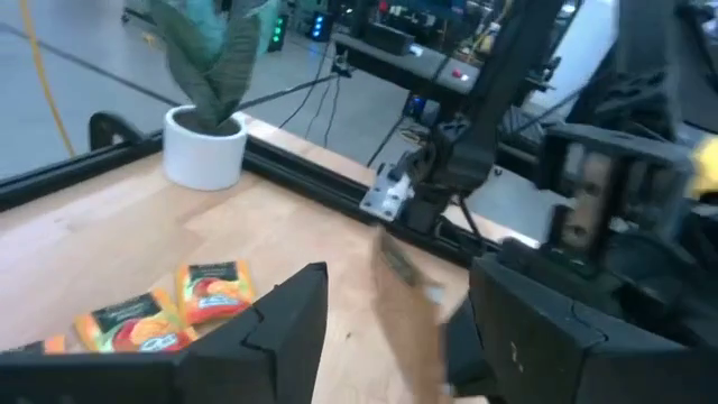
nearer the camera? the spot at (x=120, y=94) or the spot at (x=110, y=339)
When the spot at (x=120, y=94) and the spot at (x=110, y=339) are compared by distance to the camera, the closer is the spot at (x=110, y=339).

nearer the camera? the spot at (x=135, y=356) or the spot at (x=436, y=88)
When the spot at (x=135, y=356) and the spot at (x=436, y=88) are compared by distance to the camera, the closer is the spot at (x=135, y=356).

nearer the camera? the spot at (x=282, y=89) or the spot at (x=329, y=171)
When the spot at (x=282, y=89) and the spot at (x=329, y=171) are compared by distance to the camera, the closer is the spot at (x=329, y=171).

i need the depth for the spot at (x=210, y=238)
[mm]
Relative to the camera, the spot at (x=210, y=238) sits at a depth of 385 mm.

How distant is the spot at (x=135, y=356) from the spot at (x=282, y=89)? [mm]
A straight line from the spot at (x=282, y=89) to the spot at (x=135, y=356) would be 3811 mm long.

